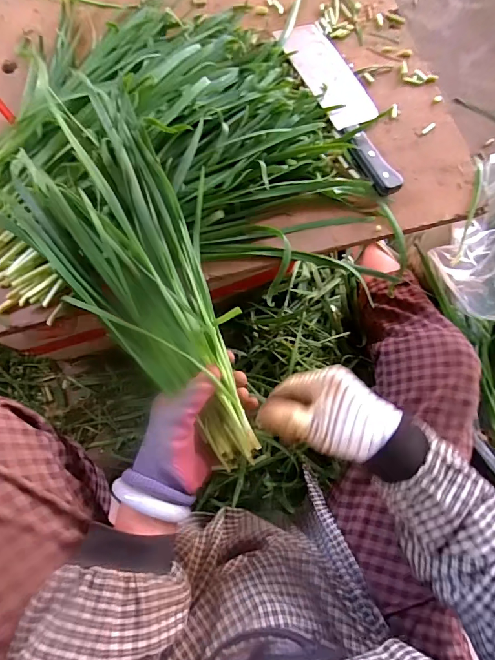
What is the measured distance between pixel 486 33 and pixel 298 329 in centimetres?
114.5

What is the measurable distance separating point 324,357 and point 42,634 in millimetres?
482

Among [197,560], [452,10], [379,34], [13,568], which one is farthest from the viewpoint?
[452,10]

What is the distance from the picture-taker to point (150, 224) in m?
0.39

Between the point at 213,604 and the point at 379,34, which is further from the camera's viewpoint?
the point at 379,34

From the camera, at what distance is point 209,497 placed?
0.64 m

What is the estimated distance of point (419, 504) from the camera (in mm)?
316

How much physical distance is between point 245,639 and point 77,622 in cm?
12.5

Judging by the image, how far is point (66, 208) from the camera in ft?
1.21

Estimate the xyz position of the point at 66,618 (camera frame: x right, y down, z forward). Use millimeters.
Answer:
(-126, 201, 275)

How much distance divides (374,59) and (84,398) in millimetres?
746

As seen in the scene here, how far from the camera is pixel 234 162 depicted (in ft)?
1.45

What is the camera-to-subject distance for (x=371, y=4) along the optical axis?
572mm

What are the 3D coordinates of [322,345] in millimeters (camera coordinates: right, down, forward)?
(121, 24, 632)

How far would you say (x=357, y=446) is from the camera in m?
0.33

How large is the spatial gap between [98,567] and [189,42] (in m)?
0.59

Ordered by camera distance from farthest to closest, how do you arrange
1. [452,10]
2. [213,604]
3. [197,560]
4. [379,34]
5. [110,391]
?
1. [452,10]
2. [110,391]
3. [379,34]
4. [197,560]
5. [213,604]

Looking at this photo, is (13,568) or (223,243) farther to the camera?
(223,243)

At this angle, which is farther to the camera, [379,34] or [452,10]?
[452,10]

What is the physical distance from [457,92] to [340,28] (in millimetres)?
707

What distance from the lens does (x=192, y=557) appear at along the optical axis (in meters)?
0.42

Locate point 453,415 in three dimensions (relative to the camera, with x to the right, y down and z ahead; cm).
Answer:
(23.1, 9.6, 44.3)

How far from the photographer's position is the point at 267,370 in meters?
0.63
